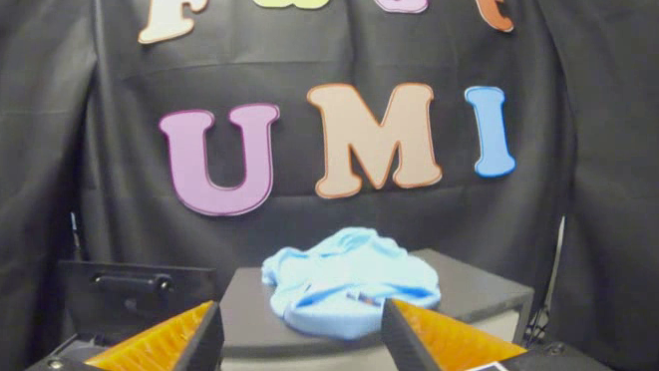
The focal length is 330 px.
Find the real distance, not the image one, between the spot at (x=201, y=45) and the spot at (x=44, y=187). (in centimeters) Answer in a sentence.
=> The distance separating the spot at (x=201, y=45) and the spot at (x=44, y=187) is roughly 53.9 centimeters.
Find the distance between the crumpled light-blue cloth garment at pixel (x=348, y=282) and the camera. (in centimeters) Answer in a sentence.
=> The distance between the lens and the crumpled light-blue cloth garment at pixel (x=348, y=282) is 32.7 centimeters.
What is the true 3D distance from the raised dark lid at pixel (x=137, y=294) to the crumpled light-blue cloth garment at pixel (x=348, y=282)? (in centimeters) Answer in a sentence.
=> The actual distance between the raised dark lid at pixel (x=137, y=294) and the crumpled light-blue cloth garment at pixel (x=348, y=282) is close to 44.9 centimeters.
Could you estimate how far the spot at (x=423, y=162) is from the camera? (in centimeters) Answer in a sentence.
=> The spot at (x=423, y=162) is at a depth of 78.3 centimeters.
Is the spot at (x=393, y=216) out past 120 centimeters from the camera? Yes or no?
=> No
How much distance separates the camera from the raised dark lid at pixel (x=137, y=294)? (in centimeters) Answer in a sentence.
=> The depth of the raised dark lid at pixel (x=137, y=294) is 51.8 centimeters.
